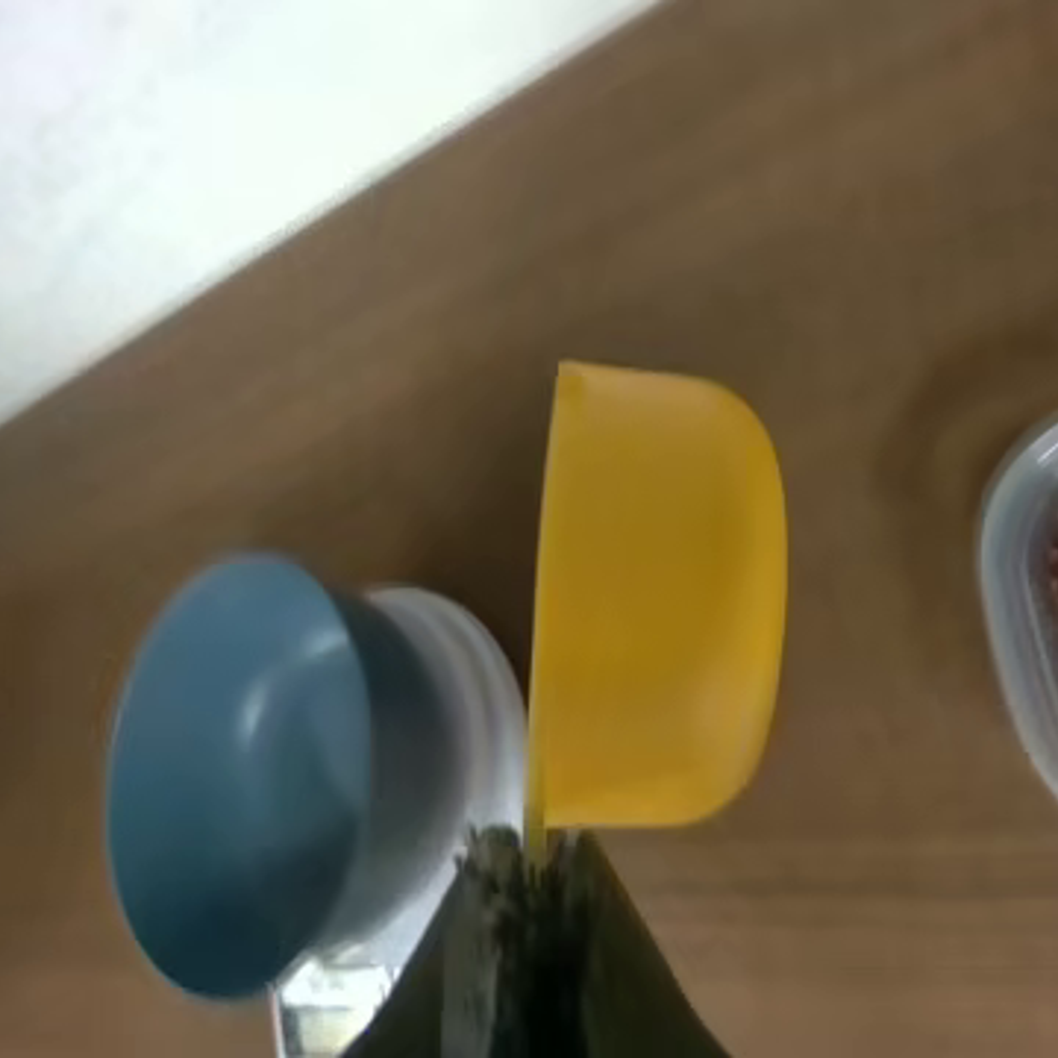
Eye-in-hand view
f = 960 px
Actual length of the yellow scoop, please.
=> 1.9 inches
Let me know whether the yellow scoop exceeds 1.5 inches in width. Reply YES or NO.
=> NO
